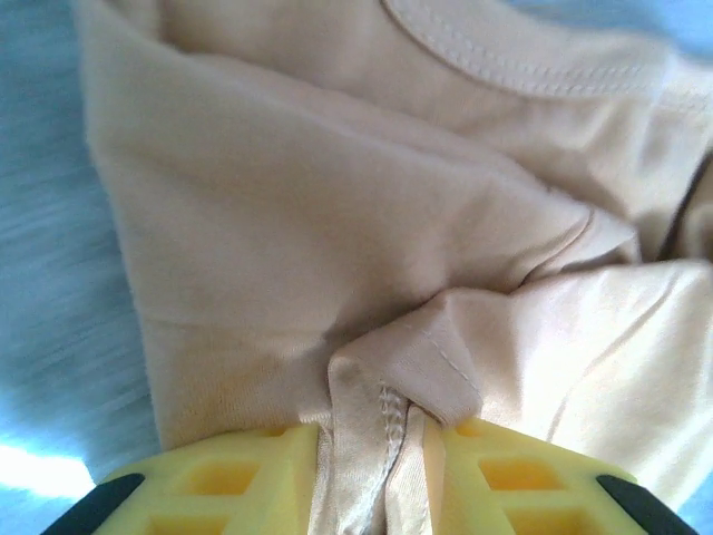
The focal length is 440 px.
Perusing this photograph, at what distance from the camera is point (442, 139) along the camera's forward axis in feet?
0.291

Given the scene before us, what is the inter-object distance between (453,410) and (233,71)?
7.0 centimetres

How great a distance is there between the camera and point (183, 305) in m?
0.067

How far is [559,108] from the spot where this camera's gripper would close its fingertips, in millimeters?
87

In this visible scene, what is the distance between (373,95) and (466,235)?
3.3 centimetres

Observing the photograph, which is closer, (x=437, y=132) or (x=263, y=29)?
(x=263, y=29)

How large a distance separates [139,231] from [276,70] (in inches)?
1.35

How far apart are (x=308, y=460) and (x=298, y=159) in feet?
0.180

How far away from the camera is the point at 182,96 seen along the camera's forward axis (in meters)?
0.059

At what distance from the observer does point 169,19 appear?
2.45 inches

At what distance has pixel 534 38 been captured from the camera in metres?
0.095

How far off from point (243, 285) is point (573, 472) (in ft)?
0.186

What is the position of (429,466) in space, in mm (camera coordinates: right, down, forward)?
(13, 39, 85)

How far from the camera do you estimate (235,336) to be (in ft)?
0.234

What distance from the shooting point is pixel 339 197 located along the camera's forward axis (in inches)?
2.90

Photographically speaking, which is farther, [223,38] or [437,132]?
[437,132]

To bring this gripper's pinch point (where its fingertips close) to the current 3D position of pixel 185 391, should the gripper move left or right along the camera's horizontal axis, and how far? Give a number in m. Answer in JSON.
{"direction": "left", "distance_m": 0.031}

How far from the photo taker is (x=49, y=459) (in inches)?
2.73

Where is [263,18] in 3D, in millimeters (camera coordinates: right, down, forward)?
(-15, -39, 67)

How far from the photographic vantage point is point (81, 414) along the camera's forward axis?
2.71 inches

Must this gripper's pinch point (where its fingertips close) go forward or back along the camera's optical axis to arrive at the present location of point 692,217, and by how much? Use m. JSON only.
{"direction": "forward", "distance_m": 0.047}

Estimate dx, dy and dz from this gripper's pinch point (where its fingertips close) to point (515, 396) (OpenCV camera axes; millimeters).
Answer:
(33, -6, 6)

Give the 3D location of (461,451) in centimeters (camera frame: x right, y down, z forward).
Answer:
(1.6, 2.9, 7.0)
